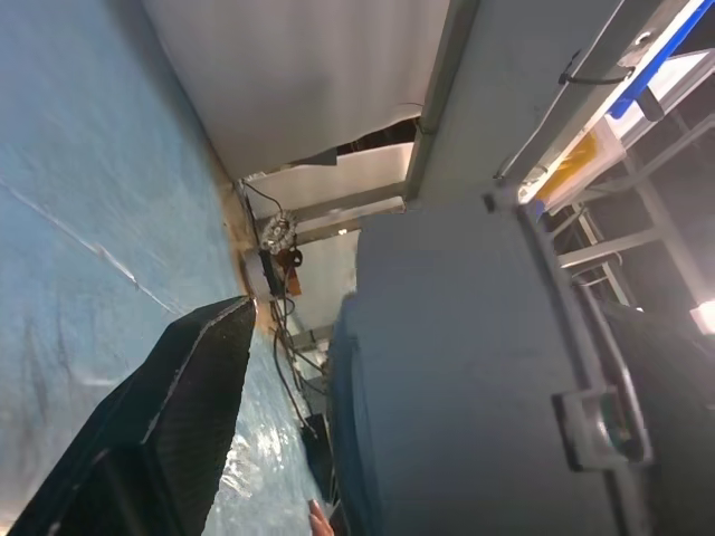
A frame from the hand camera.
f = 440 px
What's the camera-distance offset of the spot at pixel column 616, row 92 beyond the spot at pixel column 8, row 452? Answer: 25.6 cm farther.
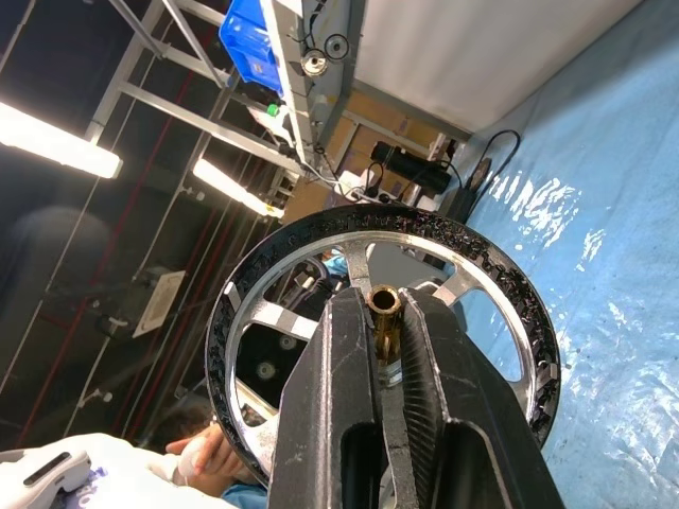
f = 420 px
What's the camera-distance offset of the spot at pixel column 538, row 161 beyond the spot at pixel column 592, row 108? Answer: 9.8 cm farther.
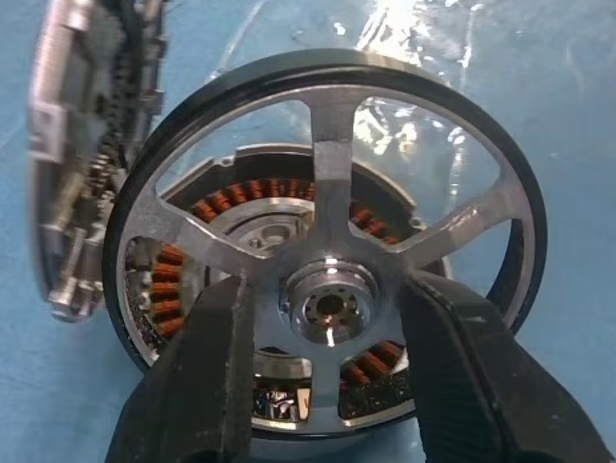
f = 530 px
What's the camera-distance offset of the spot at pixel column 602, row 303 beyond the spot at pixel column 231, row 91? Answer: 9.8 cm farther.
